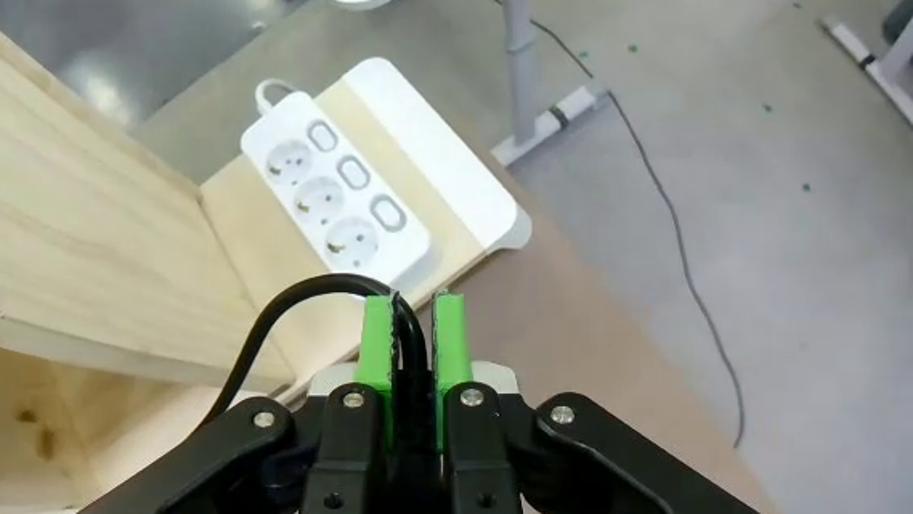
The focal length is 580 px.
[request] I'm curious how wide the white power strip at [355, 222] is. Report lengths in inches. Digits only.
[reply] 2.6
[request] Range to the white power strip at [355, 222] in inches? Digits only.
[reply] 15.6
